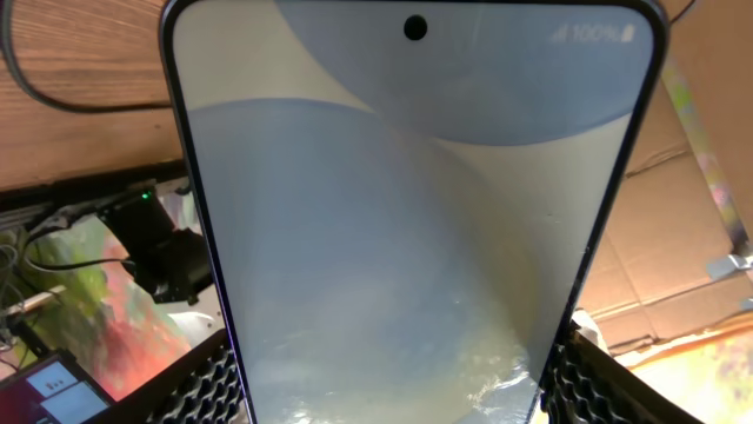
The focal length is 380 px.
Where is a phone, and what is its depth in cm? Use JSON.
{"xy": [408, 130], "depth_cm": 6.2}
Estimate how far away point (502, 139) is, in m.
0.062
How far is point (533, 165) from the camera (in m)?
0.064
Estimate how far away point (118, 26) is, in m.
0.219
